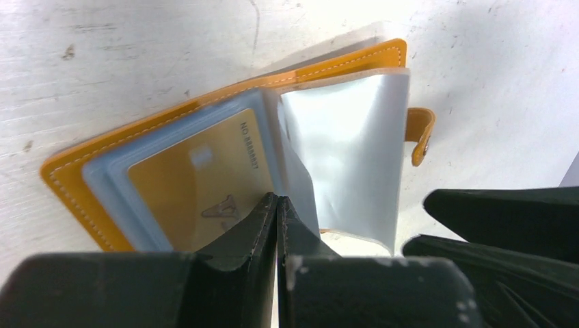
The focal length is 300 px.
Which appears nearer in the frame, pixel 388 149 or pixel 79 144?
pixel 79 144

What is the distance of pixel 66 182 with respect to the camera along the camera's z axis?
0.10 m

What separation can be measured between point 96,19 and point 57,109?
32 mm

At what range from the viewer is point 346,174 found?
14.3 cm

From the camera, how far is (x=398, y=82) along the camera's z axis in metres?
0.13

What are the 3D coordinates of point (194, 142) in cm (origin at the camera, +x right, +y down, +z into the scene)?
(-3.8, -0.9, 11.8)

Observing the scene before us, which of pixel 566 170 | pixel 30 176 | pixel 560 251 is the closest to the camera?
pixel 30 176

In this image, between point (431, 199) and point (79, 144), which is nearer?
point (79, 144)

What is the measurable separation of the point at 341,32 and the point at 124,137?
0.11m

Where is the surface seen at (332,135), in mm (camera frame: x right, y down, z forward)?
(20, -13, 134)

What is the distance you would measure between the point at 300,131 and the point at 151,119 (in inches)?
2.39

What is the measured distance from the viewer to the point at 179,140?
11.5cm

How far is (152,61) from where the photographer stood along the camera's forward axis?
0.10 m

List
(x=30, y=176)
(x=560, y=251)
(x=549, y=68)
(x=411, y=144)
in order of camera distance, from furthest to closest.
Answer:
(x=549, y=68)
(x=411, y=144)
(x=560, y=251)
(x=30, y=176)

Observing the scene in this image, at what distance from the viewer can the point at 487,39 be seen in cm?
20.8

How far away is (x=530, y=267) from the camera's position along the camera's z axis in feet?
0.34

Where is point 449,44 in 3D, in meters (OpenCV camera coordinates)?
(0.102, -0.076, 0.188)

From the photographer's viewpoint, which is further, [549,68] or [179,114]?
[549,68]

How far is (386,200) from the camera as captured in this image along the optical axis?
147 mm

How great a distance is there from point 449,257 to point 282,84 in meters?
0.10

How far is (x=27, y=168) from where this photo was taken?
99 mm

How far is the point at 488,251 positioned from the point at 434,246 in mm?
19

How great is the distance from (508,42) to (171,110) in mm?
249
